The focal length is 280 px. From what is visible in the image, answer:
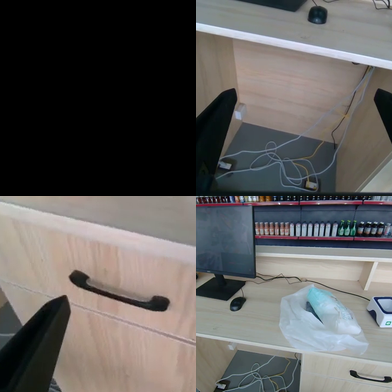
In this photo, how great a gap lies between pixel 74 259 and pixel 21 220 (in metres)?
0.08

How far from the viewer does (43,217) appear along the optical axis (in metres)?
0.34

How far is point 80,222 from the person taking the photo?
314 millimetres

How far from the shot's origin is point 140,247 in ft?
0.95

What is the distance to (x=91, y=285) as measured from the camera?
1.313ft

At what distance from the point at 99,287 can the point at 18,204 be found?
0.447 ft

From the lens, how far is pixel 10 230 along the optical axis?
0.40 m

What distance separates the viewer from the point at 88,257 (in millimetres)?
370

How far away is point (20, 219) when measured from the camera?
1.221 feet

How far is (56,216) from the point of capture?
1.082ft

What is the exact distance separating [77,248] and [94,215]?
0.224 ft

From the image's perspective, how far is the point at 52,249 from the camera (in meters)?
0.40

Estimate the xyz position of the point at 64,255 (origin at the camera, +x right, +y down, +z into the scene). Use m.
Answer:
(-0.042, -0.050, 0.393)

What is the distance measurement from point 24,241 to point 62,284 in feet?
0.26

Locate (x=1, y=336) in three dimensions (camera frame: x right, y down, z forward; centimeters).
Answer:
(-47.9, 22.2, 155.1)

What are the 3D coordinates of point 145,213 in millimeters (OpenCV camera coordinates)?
(50, -83, 292)
